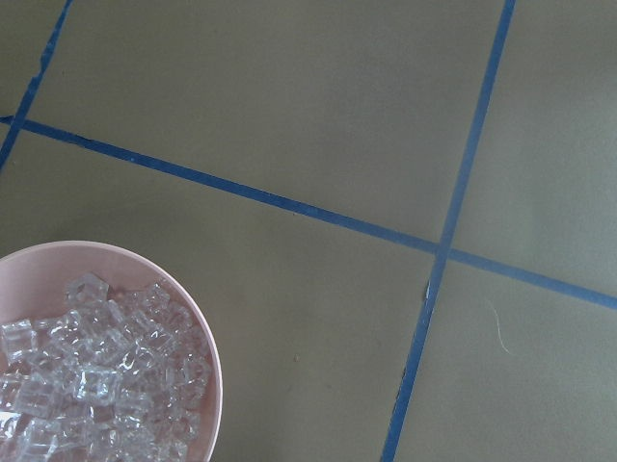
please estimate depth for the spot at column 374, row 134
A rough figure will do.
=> Around 41 cm.
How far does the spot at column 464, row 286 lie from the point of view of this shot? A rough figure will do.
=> About 39 cm from the camera.
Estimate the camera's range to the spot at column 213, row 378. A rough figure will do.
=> 30 cm.
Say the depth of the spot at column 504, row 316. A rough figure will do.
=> I'd estimate 39 cm.
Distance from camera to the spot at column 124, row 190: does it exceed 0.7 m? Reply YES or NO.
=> NO
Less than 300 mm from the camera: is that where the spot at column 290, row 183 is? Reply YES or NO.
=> NO
